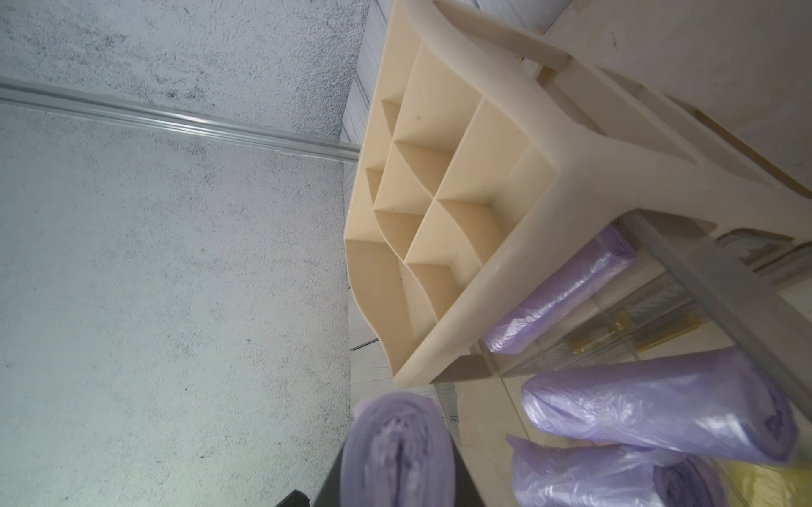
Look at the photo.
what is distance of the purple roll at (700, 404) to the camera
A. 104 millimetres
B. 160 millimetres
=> A
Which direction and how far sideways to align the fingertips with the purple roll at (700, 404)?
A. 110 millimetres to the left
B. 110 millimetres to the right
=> B
